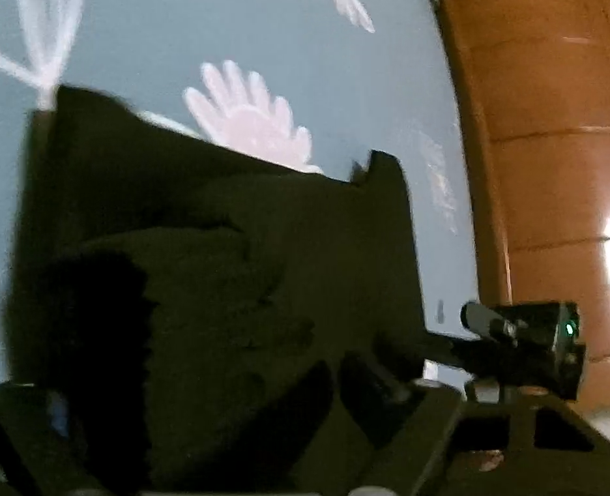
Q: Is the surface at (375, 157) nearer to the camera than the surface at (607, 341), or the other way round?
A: The surface at (375, 157)
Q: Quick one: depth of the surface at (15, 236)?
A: About 11.1 centimeters
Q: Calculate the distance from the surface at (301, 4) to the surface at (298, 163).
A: About 13.3 centimeters
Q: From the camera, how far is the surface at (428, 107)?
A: About 75.9 centimeters
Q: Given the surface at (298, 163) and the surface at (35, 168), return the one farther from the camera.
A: The surface at (298, 163)
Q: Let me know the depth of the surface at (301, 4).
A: About 31.9 centimeters
